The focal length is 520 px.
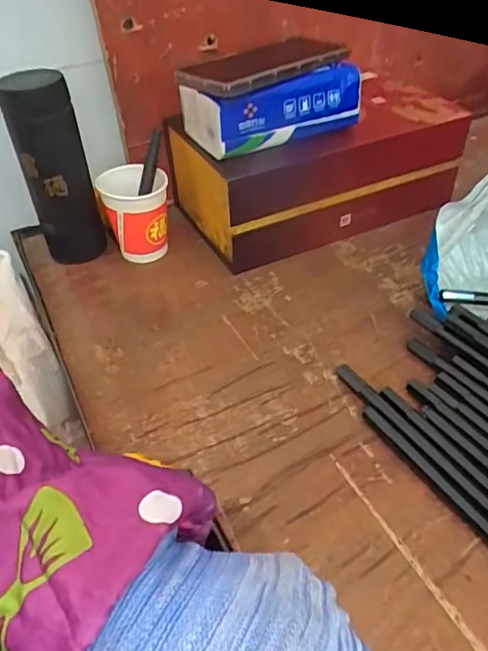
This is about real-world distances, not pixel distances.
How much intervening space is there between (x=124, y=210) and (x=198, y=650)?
17.25 inches

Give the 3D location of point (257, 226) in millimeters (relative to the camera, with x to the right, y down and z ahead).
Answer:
(14, -101, 533)

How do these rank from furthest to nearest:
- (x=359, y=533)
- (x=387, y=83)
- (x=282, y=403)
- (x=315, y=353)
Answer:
(x=387, y=83) → (x=315, y=353) → (x=282, y=403) → (x=359, y=533)

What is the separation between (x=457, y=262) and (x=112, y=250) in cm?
36.9

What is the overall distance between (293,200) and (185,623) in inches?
16.87

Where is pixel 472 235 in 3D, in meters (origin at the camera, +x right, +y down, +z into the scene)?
(0.232, -0.092, 0.527)

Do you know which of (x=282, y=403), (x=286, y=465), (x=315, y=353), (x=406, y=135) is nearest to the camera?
(x=286, y=465)

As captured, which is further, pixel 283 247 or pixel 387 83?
pixel 387 83

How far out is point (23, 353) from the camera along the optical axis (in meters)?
0.497

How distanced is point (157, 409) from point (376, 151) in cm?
34.5

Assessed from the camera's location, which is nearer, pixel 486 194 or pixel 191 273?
pixel 486 194

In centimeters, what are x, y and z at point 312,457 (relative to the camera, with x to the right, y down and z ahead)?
(5.1, 9.8, 38.4)

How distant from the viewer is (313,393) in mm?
432

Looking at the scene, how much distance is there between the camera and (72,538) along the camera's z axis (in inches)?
7.33

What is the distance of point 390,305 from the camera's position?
0.511 meters

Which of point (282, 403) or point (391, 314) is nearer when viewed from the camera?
point (282, 403)

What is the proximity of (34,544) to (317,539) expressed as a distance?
0.204m

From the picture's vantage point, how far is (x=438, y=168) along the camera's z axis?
597mm

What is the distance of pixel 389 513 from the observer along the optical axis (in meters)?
0.350

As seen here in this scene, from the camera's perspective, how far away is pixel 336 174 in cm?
53.3

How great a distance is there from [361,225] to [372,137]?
10.3 cm

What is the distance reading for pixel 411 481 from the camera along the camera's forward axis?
368mm

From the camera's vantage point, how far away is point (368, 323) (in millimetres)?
493
